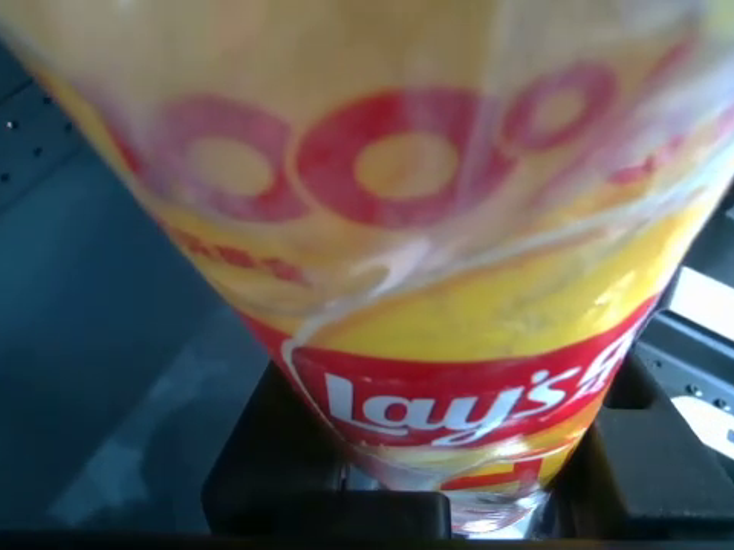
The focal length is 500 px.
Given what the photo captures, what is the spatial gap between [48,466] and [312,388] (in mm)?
257

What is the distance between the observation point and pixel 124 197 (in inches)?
13.07

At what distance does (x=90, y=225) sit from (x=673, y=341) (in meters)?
0.438

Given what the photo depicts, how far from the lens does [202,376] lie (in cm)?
28.0

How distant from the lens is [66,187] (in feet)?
1.076

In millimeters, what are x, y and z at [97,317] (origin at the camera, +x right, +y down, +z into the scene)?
(-152, 24, 293)

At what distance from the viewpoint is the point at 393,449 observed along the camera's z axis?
68mm

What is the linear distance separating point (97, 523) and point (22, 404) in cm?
7.6

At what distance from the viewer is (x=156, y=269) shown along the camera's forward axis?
1.009ft

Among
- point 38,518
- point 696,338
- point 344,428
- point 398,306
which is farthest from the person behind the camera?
point 696,338

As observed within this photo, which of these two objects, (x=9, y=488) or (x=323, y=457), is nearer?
(x=323, y=457)

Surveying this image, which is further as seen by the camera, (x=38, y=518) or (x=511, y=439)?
(x=38, y=518)

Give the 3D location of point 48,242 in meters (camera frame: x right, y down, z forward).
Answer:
(-0.189, -0.019, 0.311)

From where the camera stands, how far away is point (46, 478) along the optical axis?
25.4cm

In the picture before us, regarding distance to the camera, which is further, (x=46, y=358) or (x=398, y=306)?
(x=46, y=358)

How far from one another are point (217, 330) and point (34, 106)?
169mm

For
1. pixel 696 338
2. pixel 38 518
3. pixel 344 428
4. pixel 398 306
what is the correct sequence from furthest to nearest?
pixel 696 338
pixel 38 518
pixel 344 428
pixel 398 306

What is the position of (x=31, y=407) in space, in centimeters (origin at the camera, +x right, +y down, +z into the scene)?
(-17.3, 6.9, 26.9)

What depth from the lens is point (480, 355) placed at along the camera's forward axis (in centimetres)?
5.2

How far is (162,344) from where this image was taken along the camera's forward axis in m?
0.287

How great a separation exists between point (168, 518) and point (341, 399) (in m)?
0.230

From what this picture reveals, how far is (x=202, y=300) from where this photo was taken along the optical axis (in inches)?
11.85
